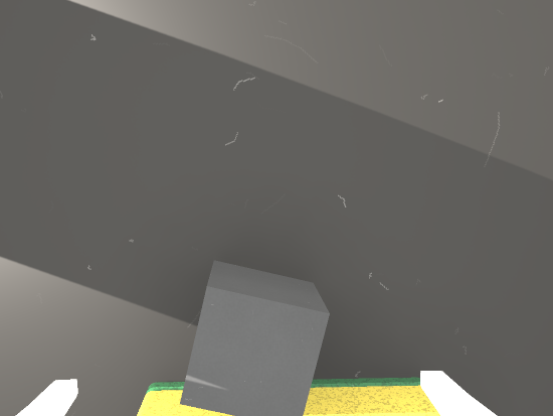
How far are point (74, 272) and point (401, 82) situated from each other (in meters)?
0.137

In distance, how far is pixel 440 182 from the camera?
0.194 meters

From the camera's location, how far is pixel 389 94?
7.45 inches

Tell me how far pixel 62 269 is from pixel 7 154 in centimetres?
4.5

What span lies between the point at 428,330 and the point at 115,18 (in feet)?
0.529

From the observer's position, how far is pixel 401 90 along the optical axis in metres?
0.189

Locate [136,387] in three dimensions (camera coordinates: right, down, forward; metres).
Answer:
(-0.053, 0.068, 0.195)

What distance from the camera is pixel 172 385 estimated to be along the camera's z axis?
0.192 meters

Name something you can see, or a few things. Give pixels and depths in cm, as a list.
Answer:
- cube (255, 345): 15.7 cm

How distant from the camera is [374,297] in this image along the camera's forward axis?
197 mm

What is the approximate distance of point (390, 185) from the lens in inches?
7.59

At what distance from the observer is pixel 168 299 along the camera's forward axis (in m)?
0.192

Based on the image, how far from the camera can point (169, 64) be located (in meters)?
0.183

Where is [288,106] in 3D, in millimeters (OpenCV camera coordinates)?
(4, -36, 187)

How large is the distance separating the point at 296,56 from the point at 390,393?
0.124 m
